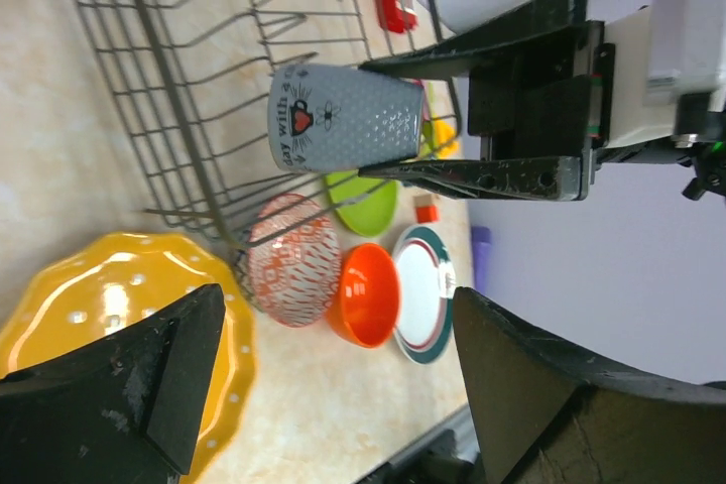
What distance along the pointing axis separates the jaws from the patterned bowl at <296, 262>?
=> Looks like 18.7 cm.
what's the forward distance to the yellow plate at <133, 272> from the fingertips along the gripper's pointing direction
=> The yellow plate at <133, 272> is 10.5 cm ahead.
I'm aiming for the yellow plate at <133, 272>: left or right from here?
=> For the yellow plate at <133, 272>, it's left.
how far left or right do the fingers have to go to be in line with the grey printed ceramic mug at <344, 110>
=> I'd say 0.5 cm right.
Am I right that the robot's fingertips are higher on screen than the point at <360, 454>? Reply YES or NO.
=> YES.
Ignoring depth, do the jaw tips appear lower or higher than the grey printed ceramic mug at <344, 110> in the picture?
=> The jaw tips are lower in the picture.
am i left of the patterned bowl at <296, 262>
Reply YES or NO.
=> NO.
